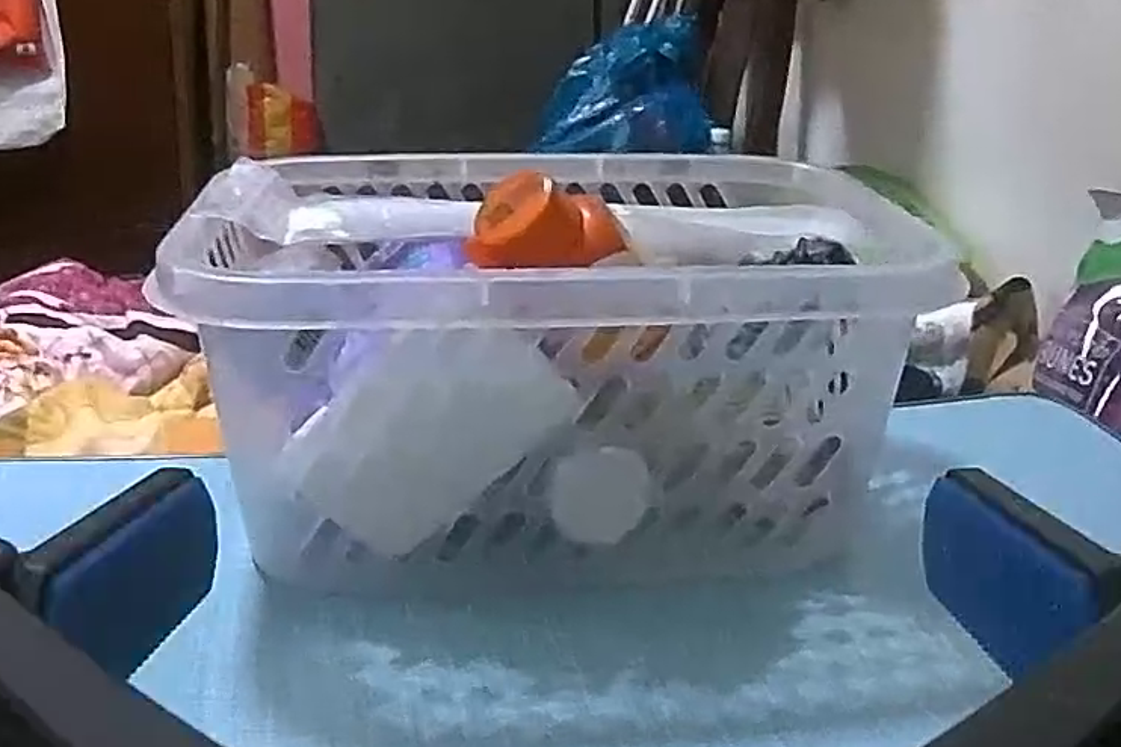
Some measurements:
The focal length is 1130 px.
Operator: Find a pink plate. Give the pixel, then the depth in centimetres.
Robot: I can't see the pink plate here.
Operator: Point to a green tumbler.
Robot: I don't see any green tumbler in this image.
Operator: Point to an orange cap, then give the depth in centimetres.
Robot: <546, 221>, 38 centimeters
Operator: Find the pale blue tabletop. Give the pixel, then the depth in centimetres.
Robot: <583, 679>, 35 centimeters
